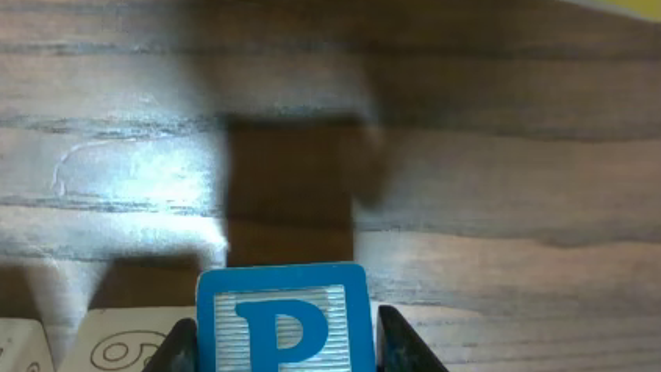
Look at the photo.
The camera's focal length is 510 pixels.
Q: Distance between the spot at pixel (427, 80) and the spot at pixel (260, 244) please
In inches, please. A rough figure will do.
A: From the spot at pixel (427, 80) to the spot at pixel (260, 244) it is 2 in.
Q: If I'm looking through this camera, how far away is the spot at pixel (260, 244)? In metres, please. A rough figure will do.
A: Measured from the camera, the spot at pixel (260, 244) is 0.11 m away.
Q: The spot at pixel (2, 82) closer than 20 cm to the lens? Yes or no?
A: yes
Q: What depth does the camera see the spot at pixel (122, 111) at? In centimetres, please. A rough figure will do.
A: In this image, the depth of the spot at pixel (122, 111) is roughly 10 cm.
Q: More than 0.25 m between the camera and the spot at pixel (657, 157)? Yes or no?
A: no
